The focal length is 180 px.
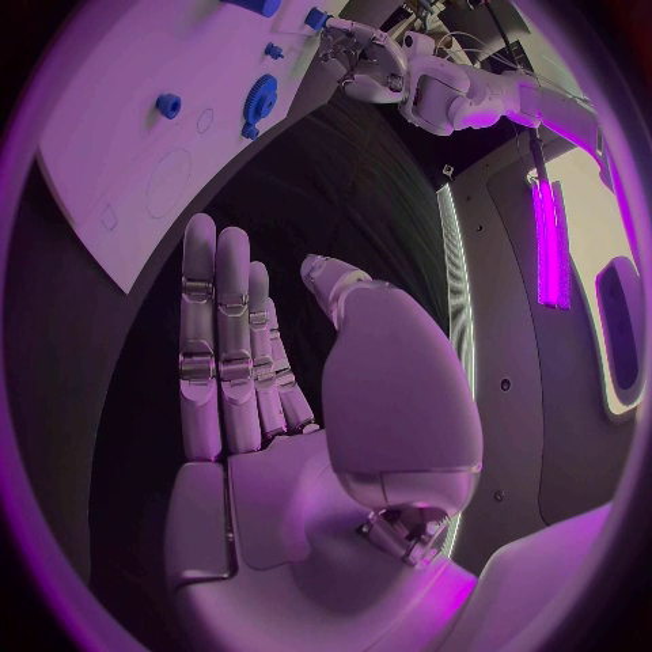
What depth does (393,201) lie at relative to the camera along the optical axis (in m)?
1.363

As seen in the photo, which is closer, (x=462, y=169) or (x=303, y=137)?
(x=303, y=137)

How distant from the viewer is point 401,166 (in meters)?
1.669

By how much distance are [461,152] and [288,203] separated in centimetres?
289.0

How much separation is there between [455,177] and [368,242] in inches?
98.91

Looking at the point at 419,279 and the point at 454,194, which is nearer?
the point at 419,279

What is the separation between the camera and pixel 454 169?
199.6cm

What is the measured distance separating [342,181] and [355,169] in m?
0.225

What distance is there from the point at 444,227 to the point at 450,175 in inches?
36.35

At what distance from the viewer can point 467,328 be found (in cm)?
131.0

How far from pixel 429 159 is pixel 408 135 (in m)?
0.470

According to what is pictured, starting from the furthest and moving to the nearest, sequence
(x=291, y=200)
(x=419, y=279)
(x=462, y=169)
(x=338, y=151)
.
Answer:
(x=462, y=169), (x=419, y=279), (x=338, y=151), (x=291, y=200)

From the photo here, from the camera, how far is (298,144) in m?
0.839

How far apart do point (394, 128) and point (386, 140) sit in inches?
31.56

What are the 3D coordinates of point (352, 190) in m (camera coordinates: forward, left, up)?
(1.063, -0.206, 0.703)

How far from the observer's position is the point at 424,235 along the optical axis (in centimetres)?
163.2

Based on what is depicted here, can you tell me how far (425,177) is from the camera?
2208 millimetres

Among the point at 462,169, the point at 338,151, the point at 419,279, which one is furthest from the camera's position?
the point at 462,169

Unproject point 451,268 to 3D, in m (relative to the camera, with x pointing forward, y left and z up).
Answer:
(1.672, -1.434, 0.503)

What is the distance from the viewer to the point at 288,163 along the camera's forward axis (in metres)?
0.784

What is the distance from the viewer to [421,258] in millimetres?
1484

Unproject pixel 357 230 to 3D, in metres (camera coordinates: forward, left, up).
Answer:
(1.035, -0.223, 0.460)

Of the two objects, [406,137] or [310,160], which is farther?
[406,137]
